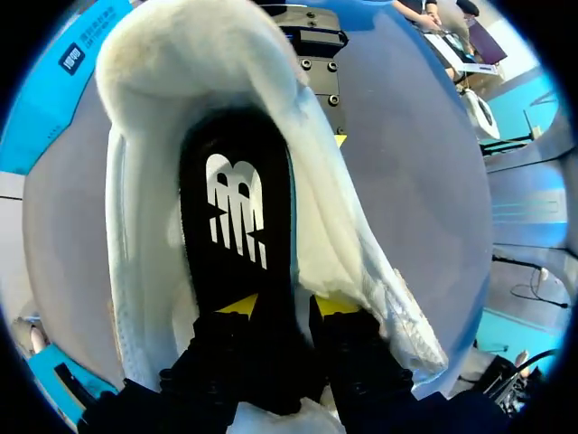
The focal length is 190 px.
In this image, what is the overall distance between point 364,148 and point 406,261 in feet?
0.359

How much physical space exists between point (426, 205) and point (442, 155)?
0.075 meters

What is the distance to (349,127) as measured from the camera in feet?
0.478

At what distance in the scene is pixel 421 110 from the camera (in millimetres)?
157

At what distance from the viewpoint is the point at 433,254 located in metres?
0.154

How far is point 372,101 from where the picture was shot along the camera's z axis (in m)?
0.149

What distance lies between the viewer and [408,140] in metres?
0.153

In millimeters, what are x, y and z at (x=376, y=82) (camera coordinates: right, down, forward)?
(96, -151, 151)

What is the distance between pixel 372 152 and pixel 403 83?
0.421 ft

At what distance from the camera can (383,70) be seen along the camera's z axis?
153 mm

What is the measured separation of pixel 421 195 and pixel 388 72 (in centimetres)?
15.5

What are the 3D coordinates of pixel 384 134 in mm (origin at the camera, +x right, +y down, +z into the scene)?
(91, -81, 150)

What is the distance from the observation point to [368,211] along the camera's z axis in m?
0.146

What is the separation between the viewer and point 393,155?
15.0 centimetres

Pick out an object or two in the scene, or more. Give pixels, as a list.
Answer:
- black insole (236, 212)
